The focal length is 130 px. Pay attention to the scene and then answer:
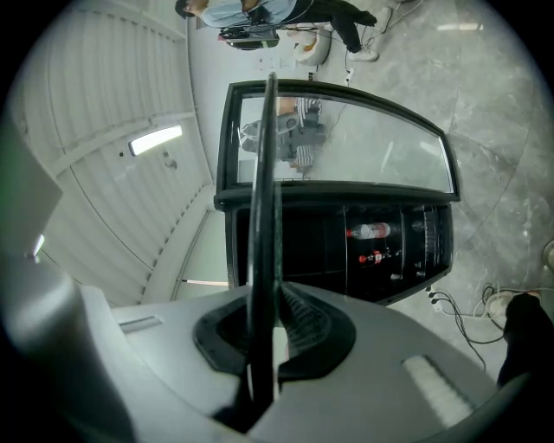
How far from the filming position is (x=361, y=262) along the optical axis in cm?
48.5

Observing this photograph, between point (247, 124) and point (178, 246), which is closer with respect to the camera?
point (247, 124)

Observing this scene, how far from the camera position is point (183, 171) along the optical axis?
2.449 metres

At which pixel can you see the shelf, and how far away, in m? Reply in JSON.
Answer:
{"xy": [368, 247], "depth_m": 0.499}

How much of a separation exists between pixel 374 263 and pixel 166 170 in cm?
312.6

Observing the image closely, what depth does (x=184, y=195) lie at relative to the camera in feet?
8.454

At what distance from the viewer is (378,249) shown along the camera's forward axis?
0.488 meters

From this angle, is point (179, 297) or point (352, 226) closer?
point (352, 226)

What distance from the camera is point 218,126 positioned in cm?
263.2

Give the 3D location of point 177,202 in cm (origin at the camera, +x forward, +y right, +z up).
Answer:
(233.0, -212.4, 34.7)

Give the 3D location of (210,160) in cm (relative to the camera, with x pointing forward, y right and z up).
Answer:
(316.0, -186.7, 158.7)

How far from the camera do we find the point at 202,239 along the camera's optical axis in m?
2.423

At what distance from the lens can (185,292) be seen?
163.0 cm

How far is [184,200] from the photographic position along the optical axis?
8.440ft

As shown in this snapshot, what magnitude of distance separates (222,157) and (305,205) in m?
0.237

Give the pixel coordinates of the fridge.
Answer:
(346,247)

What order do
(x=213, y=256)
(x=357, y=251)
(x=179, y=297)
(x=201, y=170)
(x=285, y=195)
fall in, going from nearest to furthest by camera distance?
(x=285, y=195), (x=357, y=251), (x=179, y=297), (x=213, y=256), (x=201, y=170)

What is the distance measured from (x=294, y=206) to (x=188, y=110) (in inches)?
145.22

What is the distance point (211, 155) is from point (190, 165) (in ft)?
2.181
